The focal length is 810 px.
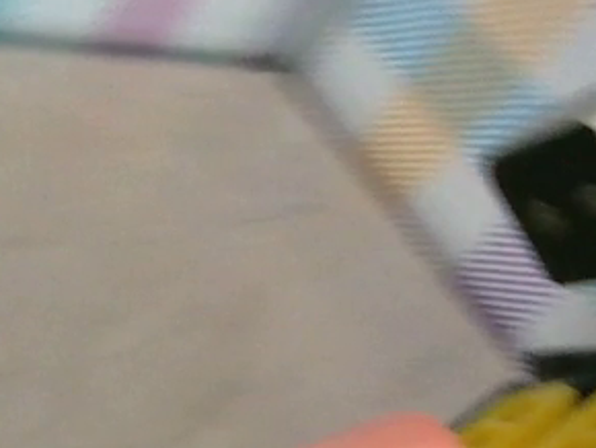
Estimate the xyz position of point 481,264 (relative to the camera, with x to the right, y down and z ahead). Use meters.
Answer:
(0.181, 0.041, 0.807)

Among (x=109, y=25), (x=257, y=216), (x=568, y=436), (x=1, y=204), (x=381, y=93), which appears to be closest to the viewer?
(x=568, y=436)

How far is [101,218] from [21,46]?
21.0cm

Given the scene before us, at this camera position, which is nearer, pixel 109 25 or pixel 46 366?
pixel 46 366

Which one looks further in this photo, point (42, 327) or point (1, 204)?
point (1, 204)

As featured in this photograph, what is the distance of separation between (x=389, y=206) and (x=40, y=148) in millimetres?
369

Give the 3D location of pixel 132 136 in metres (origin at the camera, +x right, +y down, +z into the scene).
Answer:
(-0.128, -0.066, 0.628)

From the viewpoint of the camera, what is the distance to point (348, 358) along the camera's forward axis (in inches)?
23.13

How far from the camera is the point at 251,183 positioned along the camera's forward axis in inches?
26.90

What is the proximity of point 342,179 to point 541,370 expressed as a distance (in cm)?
56.5

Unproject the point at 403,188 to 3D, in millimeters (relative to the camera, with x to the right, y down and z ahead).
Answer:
(109, -35, 854)

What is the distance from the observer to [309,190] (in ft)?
2.41

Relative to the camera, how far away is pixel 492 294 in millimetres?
800

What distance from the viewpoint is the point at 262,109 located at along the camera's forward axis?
0.79m

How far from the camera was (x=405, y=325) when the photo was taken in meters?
0.67

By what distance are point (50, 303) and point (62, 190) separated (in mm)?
104

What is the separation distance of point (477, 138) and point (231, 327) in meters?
0.38

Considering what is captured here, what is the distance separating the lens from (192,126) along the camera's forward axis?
692 millimetres

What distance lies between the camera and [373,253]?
28.38 inches

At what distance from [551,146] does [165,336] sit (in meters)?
0.34

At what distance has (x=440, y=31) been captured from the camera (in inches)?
32.22

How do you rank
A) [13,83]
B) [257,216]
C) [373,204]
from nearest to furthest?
[13,83] < [257,216] < [373,204]

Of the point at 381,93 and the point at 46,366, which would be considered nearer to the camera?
the point at 46,366
